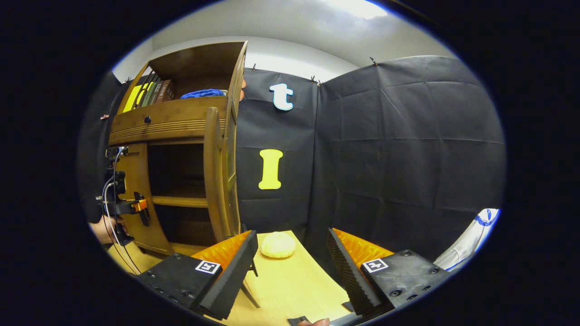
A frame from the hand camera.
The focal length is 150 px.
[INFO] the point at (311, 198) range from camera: 115 cm
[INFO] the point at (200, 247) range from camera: 49 cm
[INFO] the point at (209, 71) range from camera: 59 cm
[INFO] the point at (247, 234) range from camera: 13 cm
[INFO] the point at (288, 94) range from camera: 103 cm
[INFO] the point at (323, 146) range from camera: 107 cm
